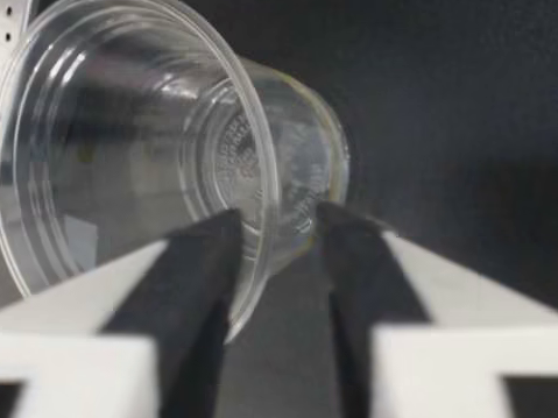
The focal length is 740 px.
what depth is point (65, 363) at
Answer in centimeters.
I'd say 6.3 cm.

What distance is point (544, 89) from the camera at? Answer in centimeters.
The camera is 18.6 cm from point (544, 89).

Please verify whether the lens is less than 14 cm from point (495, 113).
no

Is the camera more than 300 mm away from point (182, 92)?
no

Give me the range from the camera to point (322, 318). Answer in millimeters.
Somewhere near 225 mm.

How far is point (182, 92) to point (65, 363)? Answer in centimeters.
Roughly 15.1 cm.

